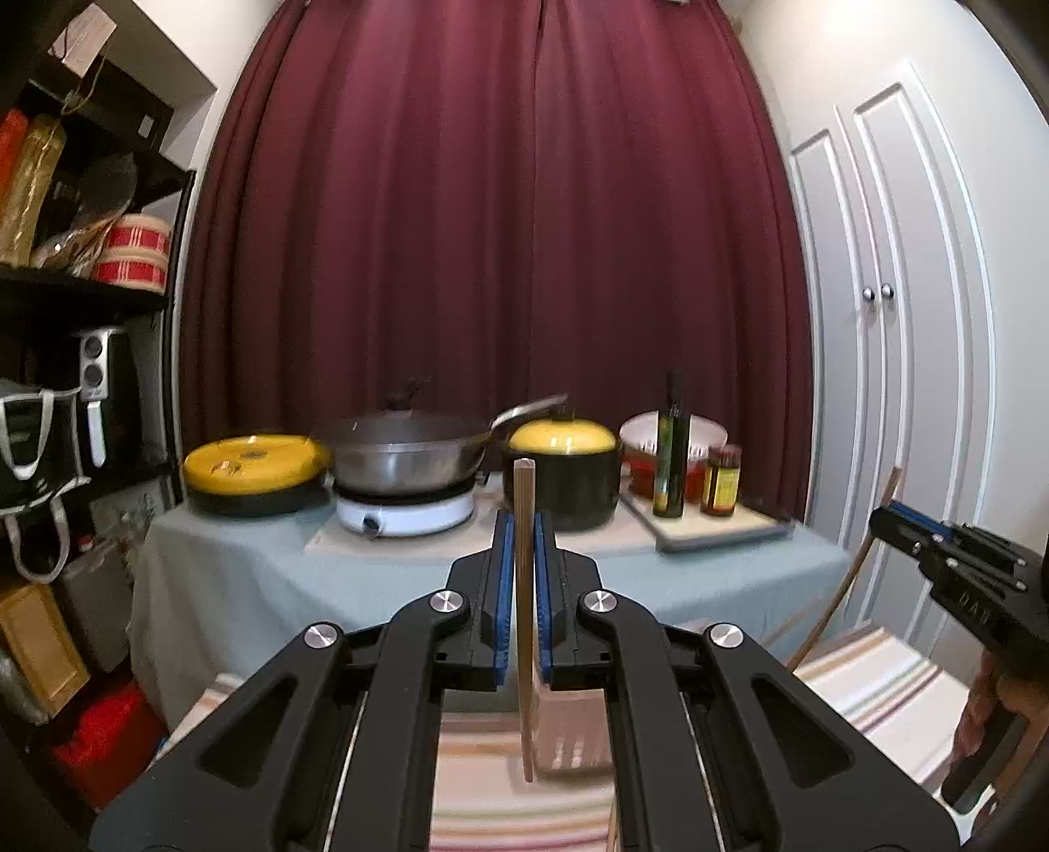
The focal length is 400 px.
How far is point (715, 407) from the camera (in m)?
1.049
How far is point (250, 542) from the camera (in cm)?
50.4
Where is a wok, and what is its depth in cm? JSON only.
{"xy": [391, 453], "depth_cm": 56.3}
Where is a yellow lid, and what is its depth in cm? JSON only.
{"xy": [541, 436], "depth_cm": 67.7}
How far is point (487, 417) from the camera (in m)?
1.075
